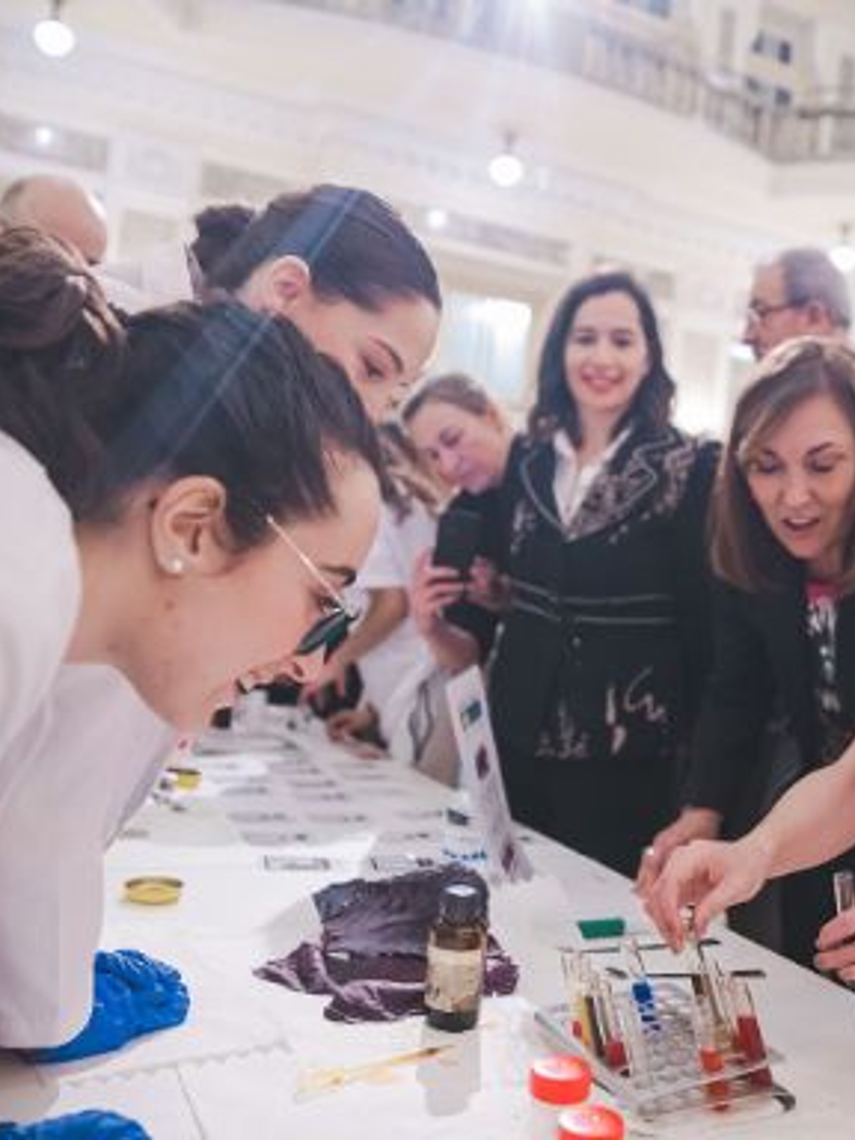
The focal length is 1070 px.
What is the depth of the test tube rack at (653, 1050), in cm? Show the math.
Opposite edges: (537, 1023), (755, 1006)
True span: about 18.9 cm
Span in pixels = sqrt((755 - 537)^2 + (1023 - 1006)^2) = 219 px
Distance = focal length * true span / span in pixels = 1070 * 18.9 / 219 = 92.3 cm
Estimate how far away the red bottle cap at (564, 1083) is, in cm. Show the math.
Opposite edges: (528, 1080), (592, 1080)
True span: about 5.2 cm
Span in pixels = 592 - 528 = 64 px
Distance = focal length * true span / span in pixels = 1070 * 5.2 / 64 = 86.9 cm
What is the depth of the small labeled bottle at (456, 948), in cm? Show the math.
Opposite edges: (461, 881), (452, 1034)
True span: about 14.3 cm
Span in pixels = sqrt((461 - 452)^2 + (1034 - 881)^2) = 153 px
Distance = focal length * true span / span in pixels = 1070 * 14.3 / 153 = 100.0 cm
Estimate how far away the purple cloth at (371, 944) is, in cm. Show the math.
Opposite edges: (277, 985), (493, 936)
True span: about 23.6 cm
Span in pixels = sqrt((493 - 277)^2 + (985 - 936)^2) = 221 px
Distance = focal length * true span / span in pixels = 1070 * 23.6 / 221 = 114.3 cm
